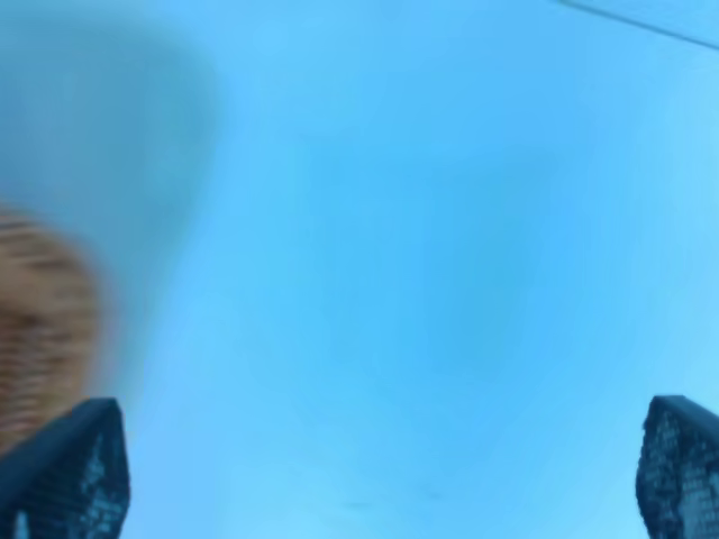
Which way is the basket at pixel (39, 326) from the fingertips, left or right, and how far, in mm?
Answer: Left by 133 millimetres
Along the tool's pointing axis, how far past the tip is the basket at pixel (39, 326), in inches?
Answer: 6.5 inches
